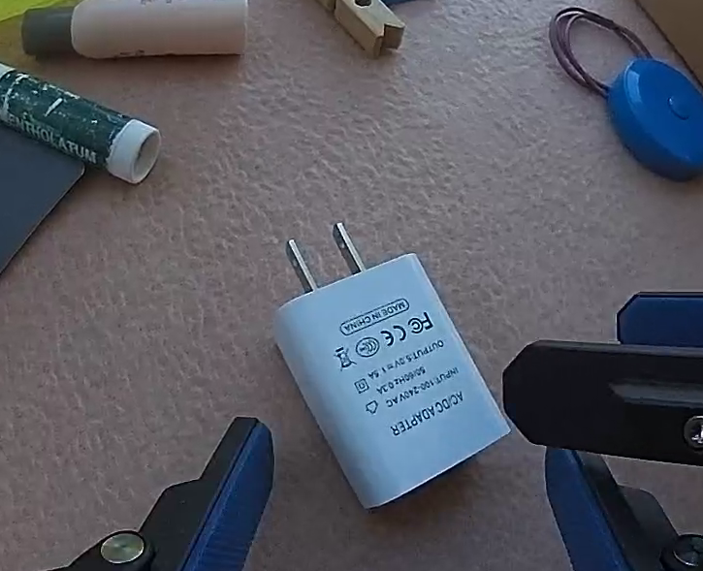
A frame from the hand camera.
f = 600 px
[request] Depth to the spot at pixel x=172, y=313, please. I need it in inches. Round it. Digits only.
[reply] 6
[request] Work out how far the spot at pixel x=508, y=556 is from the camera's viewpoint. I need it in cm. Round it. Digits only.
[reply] 13
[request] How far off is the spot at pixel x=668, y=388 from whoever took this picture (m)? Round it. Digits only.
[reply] 0.08
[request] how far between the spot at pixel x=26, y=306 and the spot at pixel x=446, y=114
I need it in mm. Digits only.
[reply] 136
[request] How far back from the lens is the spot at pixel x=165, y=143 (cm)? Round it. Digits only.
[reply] 16
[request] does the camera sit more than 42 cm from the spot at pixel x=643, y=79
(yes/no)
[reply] No.
